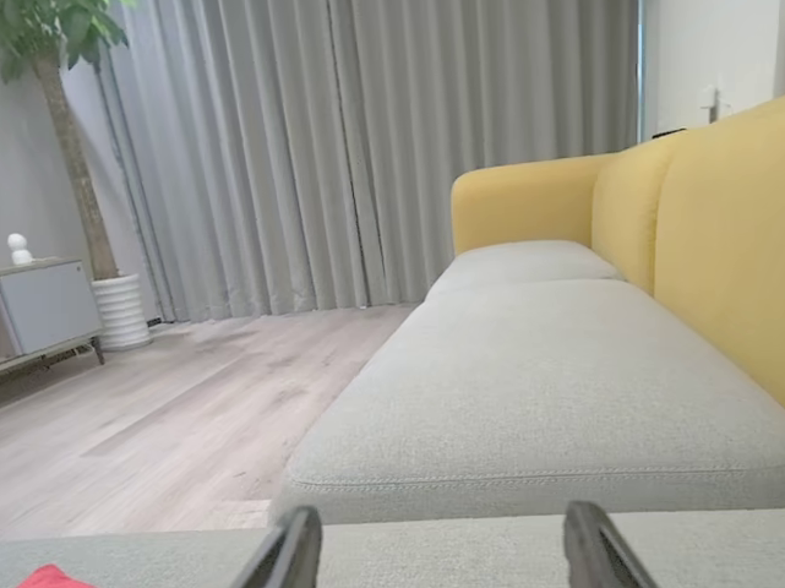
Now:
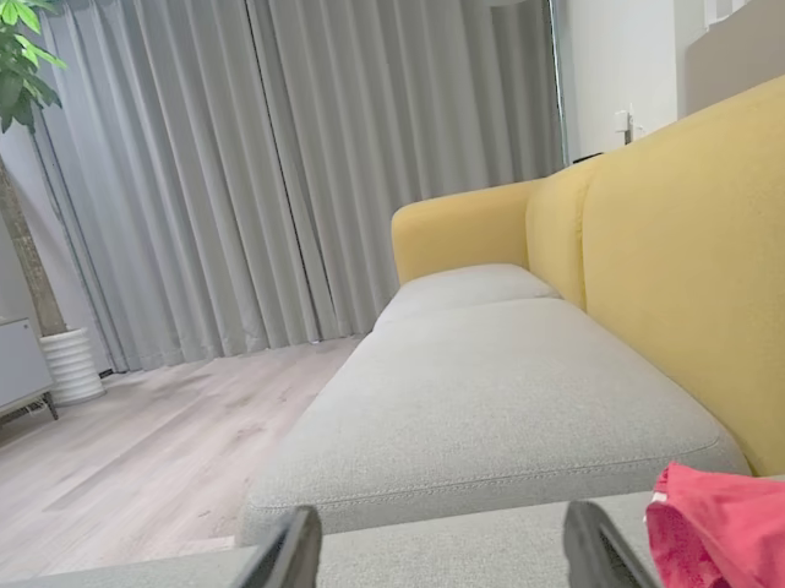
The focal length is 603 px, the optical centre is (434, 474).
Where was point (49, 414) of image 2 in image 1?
[96, 358]
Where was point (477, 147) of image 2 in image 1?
[547, 116]
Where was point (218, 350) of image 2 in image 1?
[266, 308]
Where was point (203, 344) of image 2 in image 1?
[251, 300]
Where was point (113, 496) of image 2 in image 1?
[151, 447]
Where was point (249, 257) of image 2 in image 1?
[303, 215]
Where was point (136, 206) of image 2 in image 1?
[195, 154]
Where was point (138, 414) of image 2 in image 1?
[182, 366]
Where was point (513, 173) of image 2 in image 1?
[583, 146]
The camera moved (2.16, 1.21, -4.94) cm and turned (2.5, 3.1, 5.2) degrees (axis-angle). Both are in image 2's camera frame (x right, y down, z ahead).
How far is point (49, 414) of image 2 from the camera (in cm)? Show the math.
In image 1: (96, 358)
Lens distortion: small
Corrected for the turn = (96, 358) rotated by (-2.5, -3.1, -5.2) degrees = (46, 415)
Disparity in x = 46 − 49 = -3 px, too small to triangulate
Estimated depth ≈ 298.4 cm
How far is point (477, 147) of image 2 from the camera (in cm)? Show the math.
In image 1: (547, 116)
Lens distortion: small
Corrected for the turn = (547, 116) rotated by (-2.5, -3.1, -5.2) degrees = (481, 146)
Disparity in x = 481 − 477 = 4 px, too small to triangulate
Estimated depth ≈ 329.1 cm
